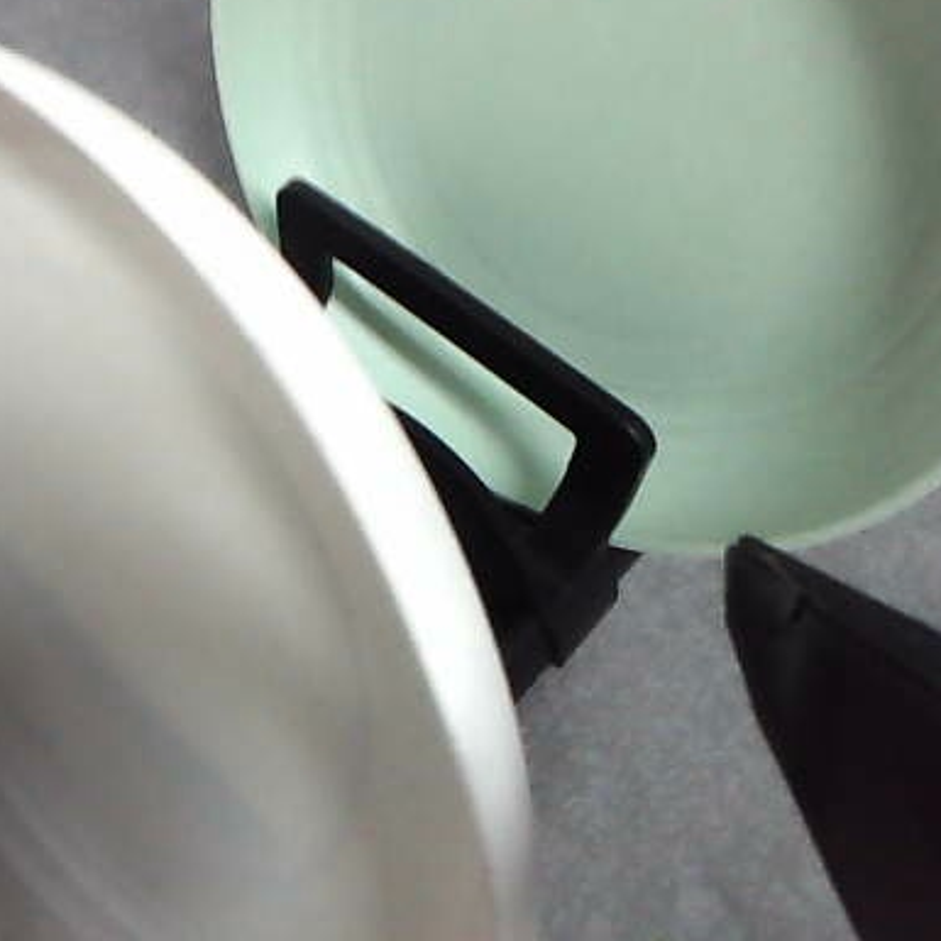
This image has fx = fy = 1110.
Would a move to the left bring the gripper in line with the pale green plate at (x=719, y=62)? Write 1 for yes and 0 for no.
0
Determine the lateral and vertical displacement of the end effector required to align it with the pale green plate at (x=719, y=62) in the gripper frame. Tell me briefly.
You'd move 0.075 m to the right and 0.048 m up.
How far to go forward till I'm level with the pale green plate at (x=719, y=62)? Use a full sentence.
The axial distance from the jaws to the pale green plate at (x=719, y=62) is 0.122 m.
